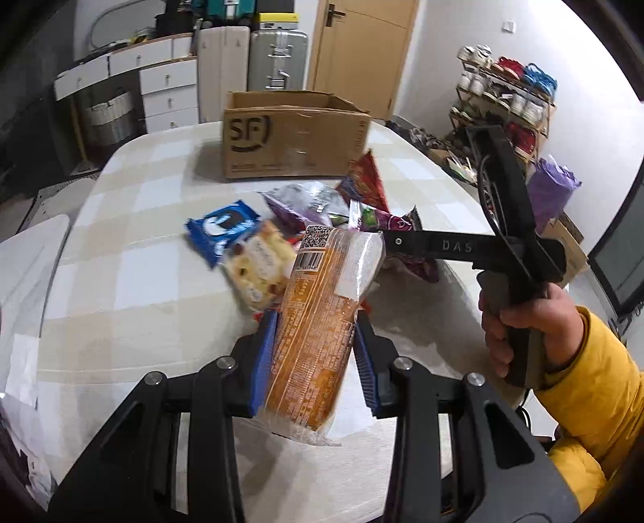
true distance the pale biscuit pack at <262, 270> to the point at <499, 312> (inches) = 8
the point at <132, 301> distance to camera (inches) = 8
distance from camera to the blue cookie pack at <223, 231> (inches) = 9
closer one (the point at <150, 114>, the open cardboard box at <294, 141>) = open cardboard box at <294, 141>
the pale biscuit pack at <262, 270> z-depth (inches) = 8
the point at <144, 274> or the point at <499, 312> farther away = point at <144, 274>
farther target (the point at <473, 287>, the checked table at <133, 278>) = point at <473, 287>
